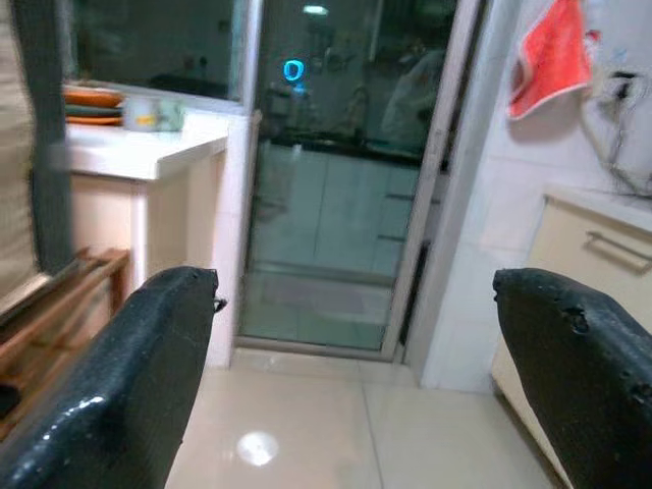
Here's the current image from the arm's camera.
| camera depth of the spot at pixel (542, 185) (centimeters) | 109.2 |
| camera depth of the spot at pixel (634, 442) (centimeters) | 6.1 |
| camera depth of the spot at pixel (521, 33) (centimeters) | 97.9 |
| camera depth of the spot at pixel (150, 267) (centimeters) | 72.5 |
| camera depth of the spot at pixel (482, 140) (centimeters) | 108.6 |
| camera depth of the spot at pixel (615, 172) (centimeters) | 104.8 |
